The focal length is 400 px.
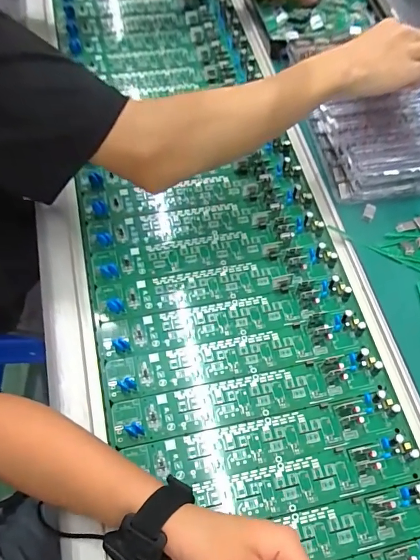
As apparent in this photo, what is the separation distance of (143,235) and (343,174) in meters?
0.26

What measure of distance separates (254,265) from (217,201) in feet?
0.36

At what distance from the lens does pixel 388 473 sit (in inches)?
13.23

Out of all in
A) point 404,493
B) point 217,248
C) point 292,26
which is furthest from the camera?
point 292,26

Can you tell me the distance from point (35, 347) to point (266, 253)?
19.84 inches

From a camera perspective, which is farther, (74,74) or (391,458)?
(74,74)

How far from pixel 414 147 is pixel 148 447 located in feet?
1.58

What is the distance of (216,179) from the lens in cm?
58.3

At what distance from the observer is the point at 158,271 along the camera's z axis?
1.621ft

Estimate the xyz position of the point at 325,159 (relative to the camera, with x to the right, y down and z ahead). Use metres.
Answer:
(0.154, -0.144, 0.581)

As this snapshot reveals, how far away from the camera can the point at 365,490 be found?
32.6 cm

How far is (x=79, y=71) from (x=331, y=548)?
470 millimetres

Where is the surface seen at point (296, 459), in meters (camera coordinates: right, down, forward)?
(0.082, 0.170, 0.348)

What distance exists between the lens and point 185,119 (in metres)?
0.46

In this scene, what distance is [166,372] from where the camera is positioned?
41.2cm

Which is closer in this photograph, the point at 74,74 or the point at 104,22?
the point at 74,74

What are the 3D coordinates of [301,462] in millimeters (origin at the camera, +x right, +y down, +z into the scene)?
(86, 172, 346)

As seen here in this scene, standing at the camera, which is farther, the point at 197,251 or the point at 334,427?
the point at 197,251

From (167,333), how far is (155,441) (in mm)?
119

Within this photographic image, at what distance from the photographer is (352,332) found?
43.0 cm

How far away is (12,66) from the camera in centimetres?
41.1

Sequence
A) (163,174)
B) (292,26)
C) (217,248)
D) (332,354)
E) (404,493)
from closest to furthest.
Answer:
(404,493) → (332,354) → (163,174) → (217,248) → (292,26)

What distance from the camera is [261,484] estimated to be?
1.097ft
